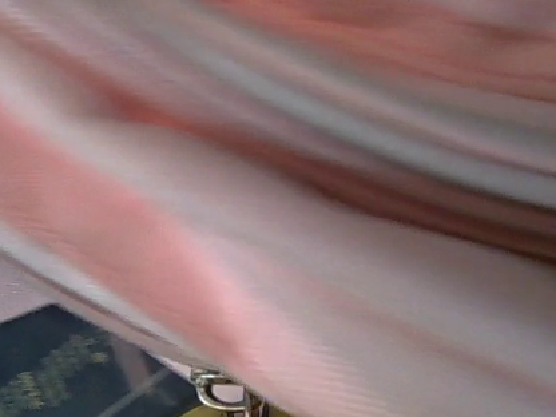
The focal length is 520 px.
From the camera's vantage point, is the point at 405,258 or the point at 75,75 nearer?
the point at 405,258

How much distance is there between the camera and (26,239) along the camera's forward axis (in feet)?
0.321

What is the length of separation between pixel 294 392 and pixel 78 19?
0.276ft

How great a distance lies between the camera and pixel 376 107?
3.73 inches

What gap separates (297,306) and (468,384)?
0.025 m

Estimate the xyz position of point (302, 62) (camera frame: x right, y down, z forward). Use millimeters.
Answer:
(4, -27, 98)

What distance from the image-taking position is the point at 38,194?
0.325ft

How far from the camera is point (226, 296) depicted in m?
0.082

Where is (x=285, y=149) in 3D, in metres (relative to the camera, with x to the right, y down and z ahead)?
(0.001, -0.011, 0.100)

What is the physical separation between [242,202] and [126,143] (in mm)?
26

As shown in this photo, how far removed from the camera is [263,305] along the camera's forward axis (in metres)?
0.079

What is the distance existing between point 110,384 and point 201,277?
7.5cm

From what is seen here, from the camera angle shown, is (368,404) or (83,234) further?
(83,234)

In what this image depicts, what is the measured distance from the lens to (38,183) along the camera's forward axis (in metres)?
0.100

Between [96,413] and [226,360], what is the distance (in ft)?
0.246

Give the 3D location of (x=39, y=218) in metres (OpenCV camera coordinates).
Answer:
(-0.046, 0.002, 0.098)

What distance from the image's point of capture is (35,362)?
0.478ft

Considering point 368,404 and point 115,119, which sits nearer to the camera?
point 368,404

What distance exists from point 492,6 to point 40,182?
92 mm

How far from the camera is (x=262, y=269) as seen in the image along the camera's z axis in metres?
0.081

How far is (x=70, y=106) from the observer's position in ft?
0.334
